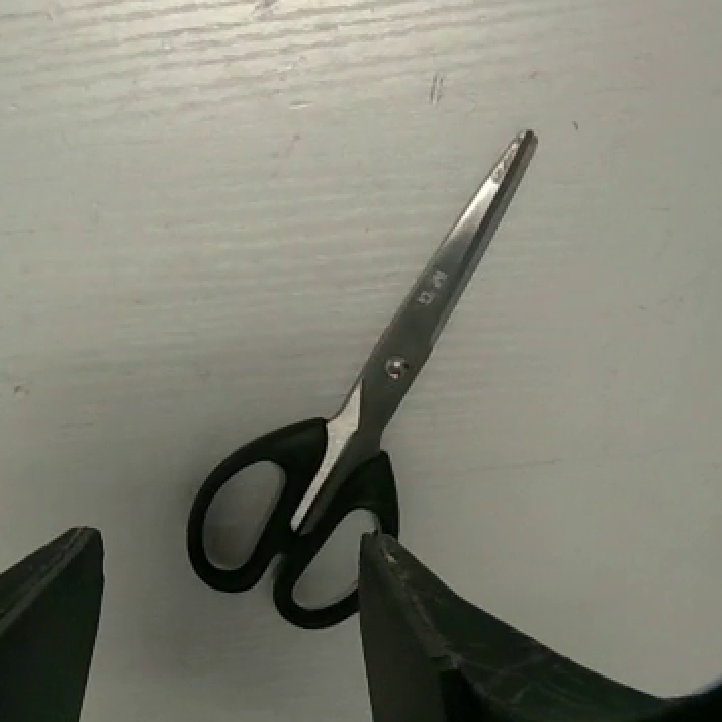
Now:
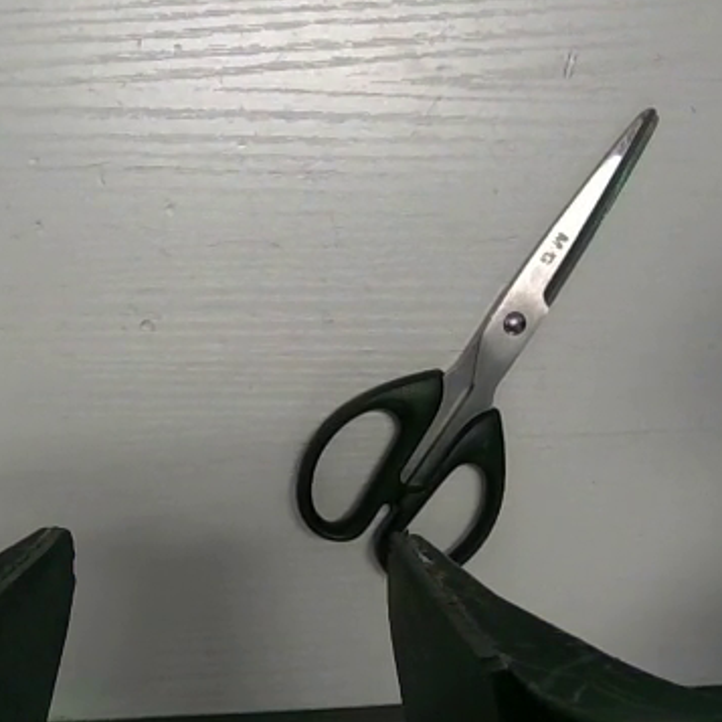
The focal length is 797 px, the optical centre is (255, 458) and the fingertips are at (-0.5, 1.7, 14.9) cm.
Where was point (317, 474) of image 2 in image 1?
[206, 528]
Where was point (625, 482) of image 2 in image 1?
[528, 513]
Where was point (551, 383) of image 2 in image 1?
[441, 419]
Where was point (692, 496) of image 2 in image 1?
[600, 524]
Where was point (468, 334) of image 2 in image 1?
[350, 379]
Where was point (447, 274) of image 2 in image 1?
[324, 317]
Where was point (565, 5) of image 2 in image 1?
[425, 24]
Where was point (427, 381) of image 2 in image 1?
[310, 429]
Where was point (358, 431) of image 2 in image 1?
[244, 484]
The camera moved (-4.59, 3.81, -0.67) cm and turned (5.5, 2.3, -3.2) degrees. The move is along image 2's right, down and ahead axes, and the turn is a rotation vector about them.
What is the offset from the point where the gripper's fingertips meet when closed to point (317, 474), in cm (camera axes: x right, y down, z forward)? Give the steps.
Match in image 1: (206, 528)
Lens distortion: small
Without the rotation = (206, 528) rotated by (-5.5, -2.3, 3.2) degrees = (167, 603)
Disparity in x = 167 - 317 = -150 px
Pixels from centre = 167 - 255 = -88 px
Depth = (focal length · move right - pixels from centre · move ahead) / disparity = (797 · (-4.59) - (-88) · (-0.67)) / (-150) = (-3658.23 - 58.96) / (-150) = -3717.19 / (-150) = 24.8 cm
Right of the camera = (x - centre x) · depth / focal length = (317 - 255) · 24.8 / 797 = 1.9 cm
Down from the camera = (y - centre y) · depth / focal length = (474 - 458) · 24.8 / 797 = 0.5 cm
From the fingertips = (right, down, depth) - fingertips = (1.9, 0.5, 24.8) - (-0.5, 1.7, 14.9) = (2.4, -1.2, 9.9) cm
Between the fingers? no
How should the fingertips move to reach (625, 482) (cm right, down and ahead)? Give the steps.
Match in image 1: (528, 513)
Lens distortion: small
Without the rotation = (528, 513) rotated by (-5.5, -2.3, 3.2) degrees = (490, 604)
Disparity in x = 490 - 625 = -135 px
Pixels from centre = 490 - 255 = 235 px
Depth = (focal length · move right - pixels from centre · move ahead) / disparity = (797 · (-4.59) - 235 · (-0.67)) / (-135) = (-3658.23 - (-157.45)) / (-135) = -3500.78 / (-135) = 25.9 cm
Right of the camera = (x - centre x) · depth / focal length = (625 - 255) · 25.9 / 797 = 12.0 cm
Down from the camera = (y - centre y) · depth / focal length = (482 - 458) · 25.9 / 797 = 0.8 cm
From the fingertips = (right, down, depth) - fingertips = (12.0, 0.8, 25.9) - (-0.5, 1.7, 14.9) = (12.5, -0.9, 11.0) cm
Between the fingers? no
